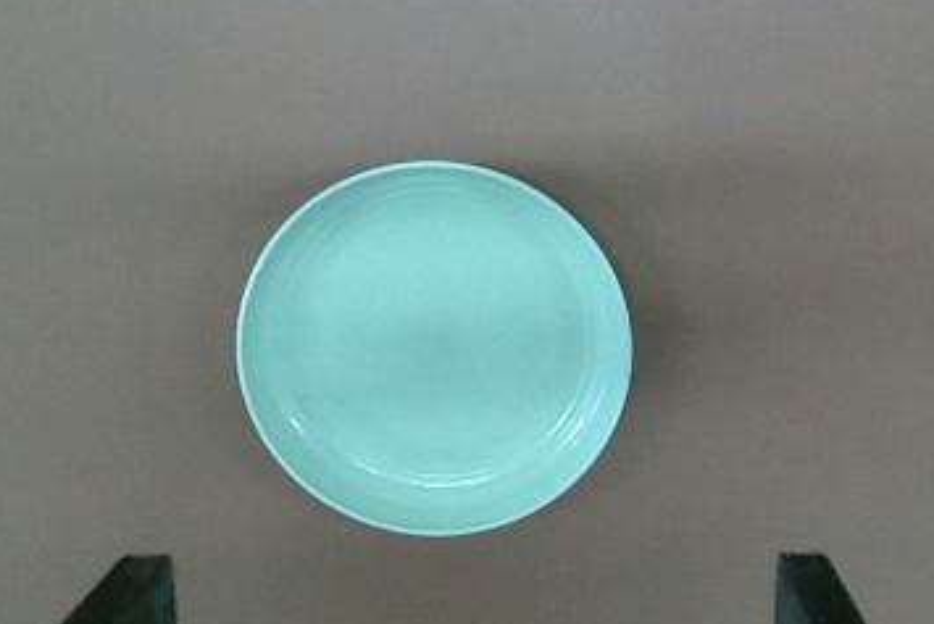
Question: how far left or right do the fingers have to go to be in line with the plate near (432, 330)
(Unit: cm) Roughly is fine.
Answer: left by 5cm

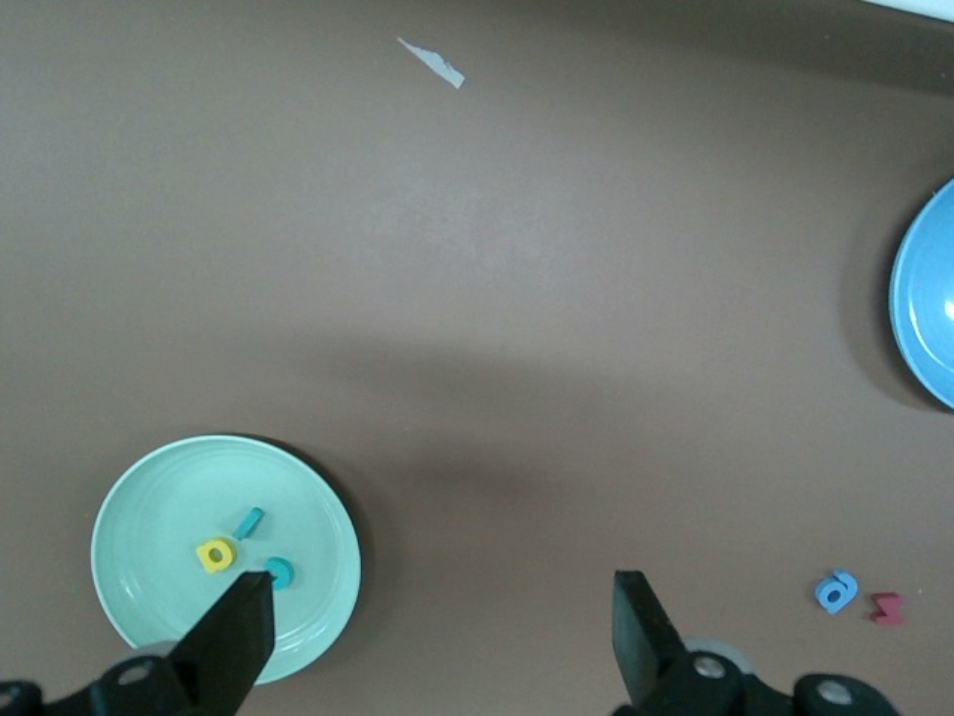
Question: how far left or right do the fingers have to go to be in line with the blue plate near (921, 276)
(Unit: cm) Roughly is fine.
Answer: right by 33cm

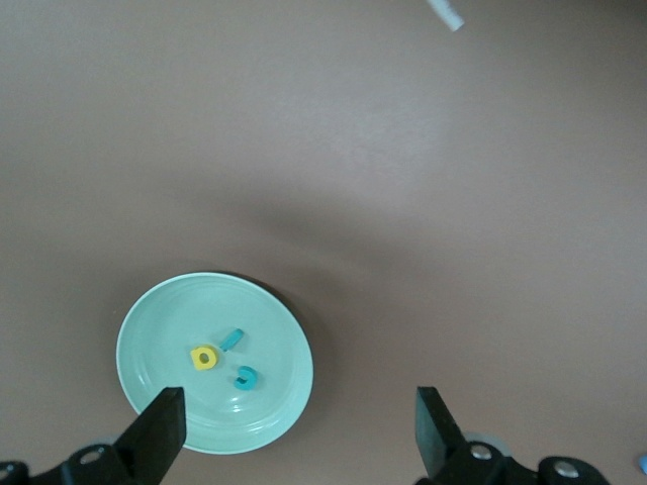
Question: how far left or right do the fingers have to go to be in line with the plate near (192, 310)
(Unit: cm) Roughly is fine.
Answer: left by 13cm

